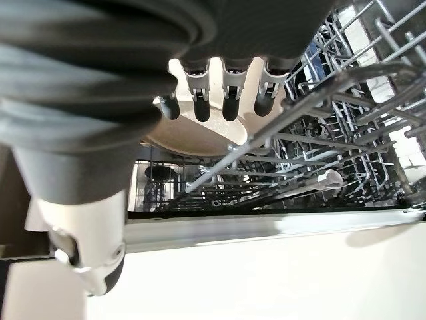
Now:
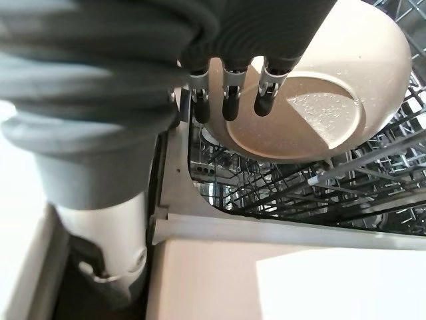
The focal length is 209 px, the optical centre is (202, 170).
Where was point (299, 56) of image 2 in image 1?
on the gripper
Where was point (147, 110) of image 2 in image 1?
on the gripper
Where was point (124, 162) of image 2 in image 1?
on the gripper
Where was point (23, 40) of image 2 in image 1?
on the gripper
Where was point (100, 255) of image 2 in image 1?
on the gripper
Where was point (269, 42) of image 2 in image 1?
on the gripper
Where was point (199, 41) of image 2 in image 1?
on the gripper
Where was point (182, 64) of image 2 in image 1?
on the gripper
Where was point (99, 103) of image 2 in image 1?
on the gripper
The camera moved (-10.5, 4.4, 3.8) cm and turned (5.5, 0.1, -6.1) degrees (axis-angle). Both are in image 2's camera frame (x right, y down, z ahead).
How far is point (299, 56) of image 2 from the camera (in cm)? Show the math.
In image 1: it moves with the camera, so can't triangulate
Estimated depth ≈ 8.1 cm
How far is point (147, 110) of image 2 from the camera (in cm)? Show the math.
In image 1: it moves with the camera, so can't triangulate
Estimated depth ≈ 5.6 cm
